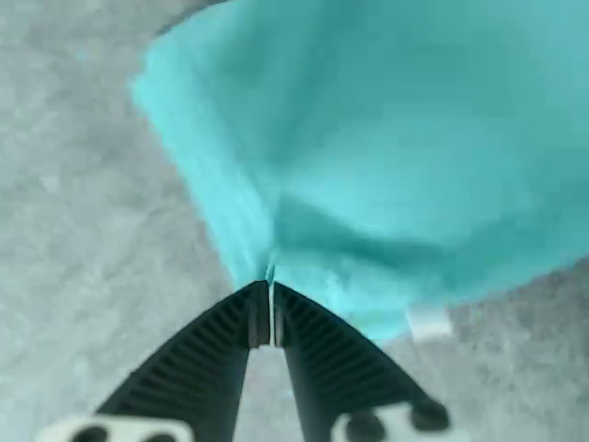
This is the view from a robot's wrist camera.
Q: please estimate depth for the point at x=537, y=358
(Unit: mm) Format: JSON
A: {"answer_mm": 194}
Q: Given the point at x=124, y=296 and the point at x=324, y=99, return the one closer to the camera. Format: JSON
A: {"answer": "point at x=324, y=99"}
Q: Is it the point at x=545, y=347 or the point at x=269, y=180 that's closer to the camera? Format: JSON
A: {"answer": "point at x=269, y=180"}
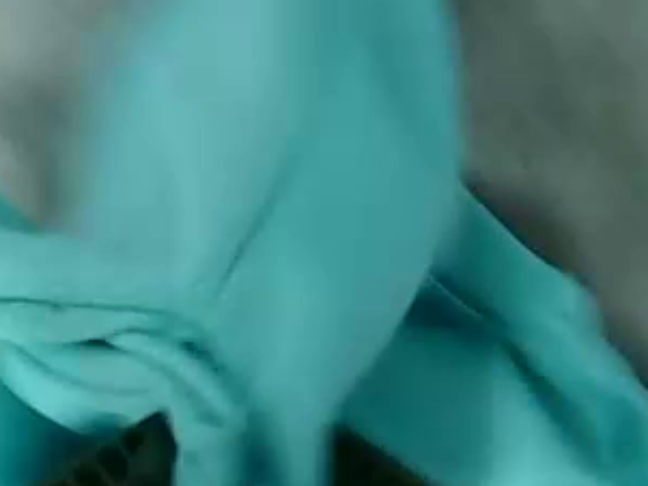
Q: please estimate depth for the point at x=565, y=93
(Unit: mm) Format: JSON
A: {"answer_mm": 209}
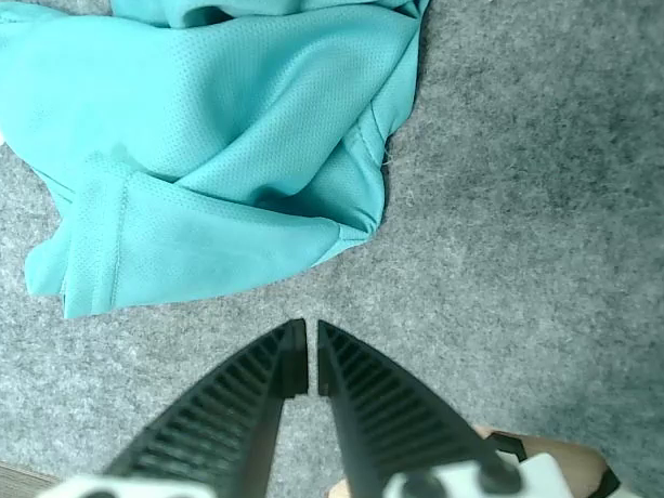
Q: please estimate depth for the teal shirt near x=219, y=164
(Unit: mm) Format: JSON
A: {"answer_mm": 149}
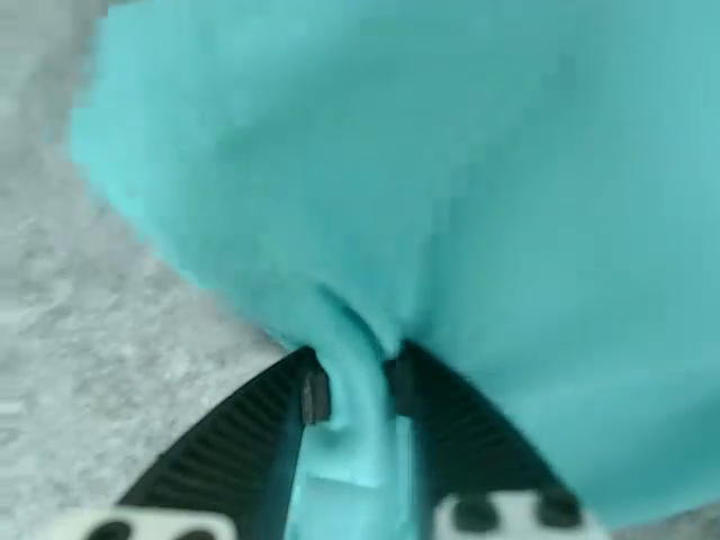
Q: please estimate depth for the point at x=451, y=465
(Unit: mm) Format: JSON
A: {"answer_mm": 88}
